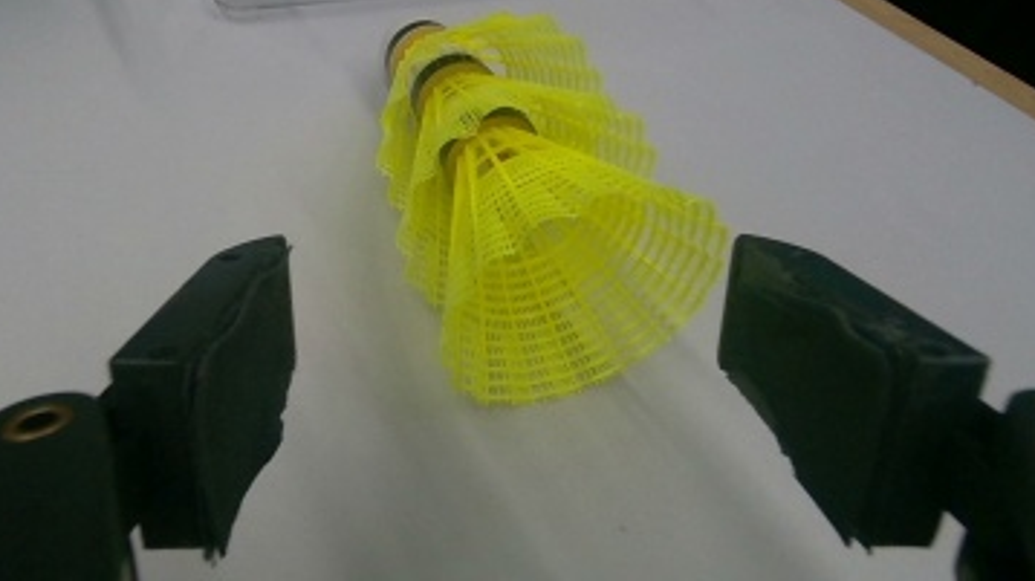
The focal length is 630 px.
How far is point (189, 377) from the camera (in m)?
0.061
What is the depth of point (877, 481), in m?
0.067
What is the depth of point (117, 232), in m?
0.164
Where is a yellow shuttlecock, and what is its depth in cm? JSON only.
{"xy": [588, 250], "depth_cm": 17.0}
